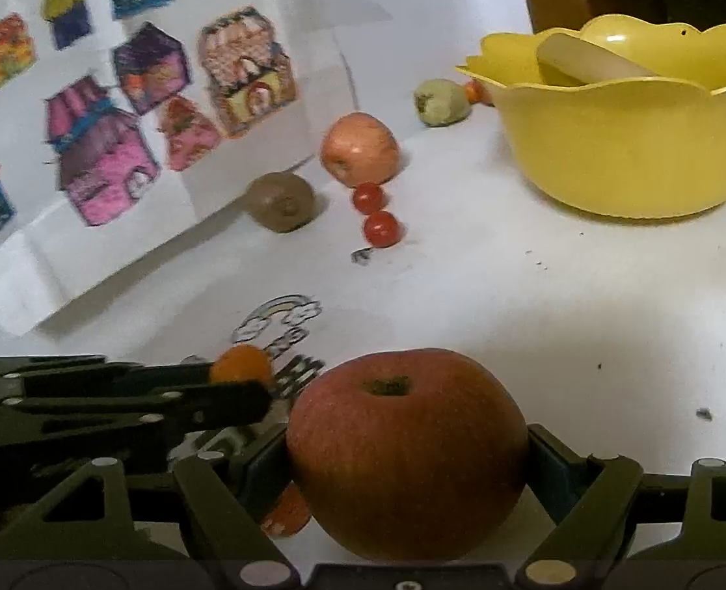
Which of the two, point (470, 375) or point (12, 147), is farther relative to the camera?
point (12, 147)

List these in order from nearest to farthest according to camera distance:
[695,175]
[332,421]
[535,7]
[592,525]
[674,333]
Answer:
[592,525]
[332,421]
[674,333]
[695,175]
[535,7]

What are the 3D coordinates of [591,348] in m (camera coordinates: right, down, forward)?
(0.102, 0.024, 0.202)

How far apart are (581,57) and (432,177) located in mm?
165

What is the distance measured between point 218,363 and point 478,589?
0.606 ft

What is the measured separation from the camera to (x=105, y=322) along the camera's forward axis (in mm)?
367

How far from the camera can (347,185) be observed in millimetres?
428

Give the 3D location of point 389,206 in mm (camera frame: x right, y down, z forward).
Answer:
(20, -69, 379)

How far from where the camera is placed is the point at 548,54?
0.300m

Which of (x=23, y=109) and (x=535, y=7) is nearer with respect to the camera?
(x=23, y=109)

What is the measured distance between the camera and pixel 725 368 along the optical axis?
0.164 m

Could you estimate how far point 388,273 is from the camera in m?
0.303

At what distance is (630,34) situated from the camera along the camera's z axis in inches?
12.06

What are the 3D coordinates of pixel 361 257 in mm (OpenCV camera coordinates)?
(-1, -25, 329)

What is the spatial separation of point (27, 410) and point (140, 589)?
0.414ft

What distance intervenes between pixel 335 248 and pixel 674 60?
0.995ft

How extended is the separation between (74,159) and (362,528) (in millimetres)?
344

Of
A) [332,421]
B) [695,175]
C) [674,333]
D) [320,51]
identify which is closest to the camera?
[332,421]

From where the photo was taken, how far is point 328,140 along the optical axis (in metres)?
0.404

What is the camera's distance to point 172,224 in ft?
1.223

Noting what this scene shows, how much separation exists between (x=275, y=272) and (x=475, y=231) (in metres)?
0.144

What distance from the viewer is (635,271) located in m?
0.230

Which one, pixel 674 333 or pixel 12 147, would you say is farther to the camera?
pixel 12 147
